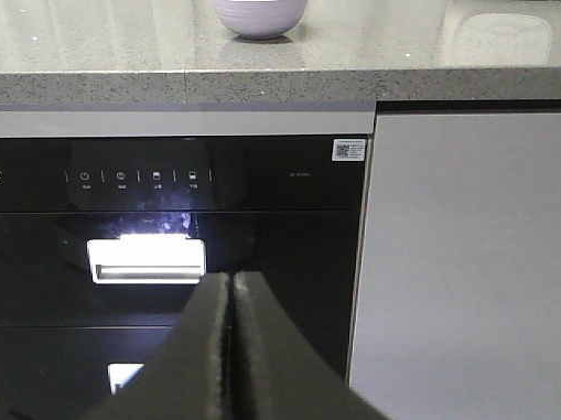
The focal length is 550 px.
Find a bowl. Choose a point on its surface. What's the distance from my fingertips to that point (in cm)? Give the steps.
Where the fingertips would meet: at (231, 315), depth ≈ 12.0 cm
Bowl: at (259, 11), depth ≈ 70.1 cm
Ahead = object depth - fingertip depth = 70.1 - 12.0 = 58.1 cm
Right of the fingertips ≈ 3.6 cm
Down from the fingertips ≈ -24.3 cm
Total distance = sqrt(ahead^2 + right^2 + down^2) = sqrt(58.1^2 + 3.6^2 + (-24.3)^2) = 63.1 cm
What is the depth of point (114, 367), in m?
0.893
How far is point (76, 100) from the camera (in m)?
0.657
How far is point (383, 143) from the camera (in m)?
0.684
